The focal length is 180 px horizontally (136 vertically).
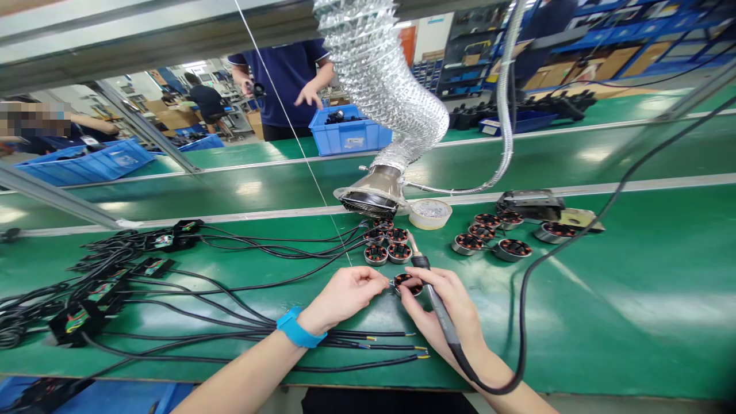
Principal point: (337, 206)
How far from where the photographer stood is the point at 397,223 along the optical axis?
18.20 inches

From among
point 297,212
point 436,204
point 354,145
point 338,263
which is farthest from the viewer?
point 354,145

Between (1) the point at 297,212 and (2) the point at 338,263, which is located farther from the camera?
(1) the point at 297,212

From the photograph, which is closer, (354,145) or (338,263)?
(338,263)

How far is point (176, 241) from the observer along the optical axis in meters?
0.492

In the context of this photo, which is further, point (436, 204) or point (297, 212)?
point (297, 212)

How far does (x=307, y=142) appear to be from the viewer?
3.807 feet

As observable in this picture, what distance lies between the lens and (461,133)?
32.93 inches

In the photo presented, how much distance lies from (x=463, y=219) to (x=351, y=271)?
0.334 meters

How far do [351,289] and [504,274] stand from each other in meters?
0.298

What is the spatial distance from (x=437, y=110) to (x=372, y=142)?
510mm

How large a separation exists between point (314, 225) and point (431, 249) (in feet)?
0.912

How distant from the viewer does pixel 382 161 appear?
0.409m

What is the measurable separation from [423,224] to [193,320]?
0.522 m

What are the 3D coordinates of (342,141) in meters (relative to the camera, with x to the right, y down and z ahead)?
(0.021, -0.373, 0.776)

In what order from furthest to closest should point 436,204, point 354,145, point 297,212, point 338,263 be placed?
point 354,145 → point 297,212 → point 436,204 → point 338,263

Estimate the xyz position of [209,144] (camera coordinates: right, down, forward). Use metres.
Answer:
(-1.028, -0.660, 1.440)

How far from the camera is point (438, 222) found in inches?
16.04

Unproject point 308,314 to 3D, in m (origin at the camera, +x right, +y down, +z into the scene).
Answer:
(-0.038, 0.186, 0.234)

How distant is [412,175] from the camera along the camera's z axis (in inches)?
98.64

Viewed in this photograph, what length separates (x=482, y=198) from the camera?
17.99 inches

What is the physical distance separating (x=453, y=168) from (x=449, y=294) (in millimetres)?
1726

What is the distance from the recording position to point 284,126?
1091 mm
